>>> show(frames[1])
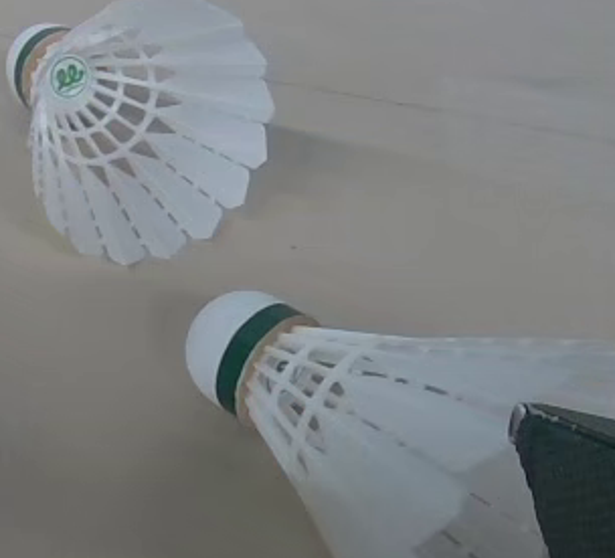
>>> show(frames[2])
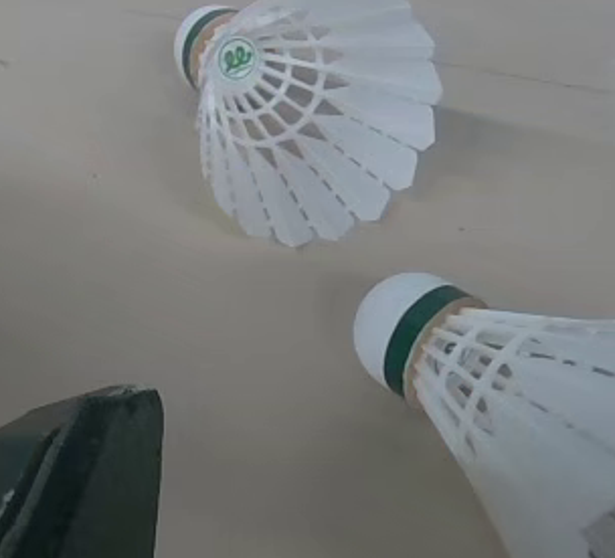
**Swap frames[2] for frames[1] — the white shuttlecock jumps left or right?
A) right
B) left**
B)

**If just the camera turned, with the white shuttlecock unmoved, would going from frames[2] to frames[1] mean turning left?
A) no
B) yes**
A)

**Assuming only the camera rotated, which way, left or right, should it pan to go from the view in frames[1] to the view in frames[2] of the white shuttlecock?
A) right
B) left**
B)

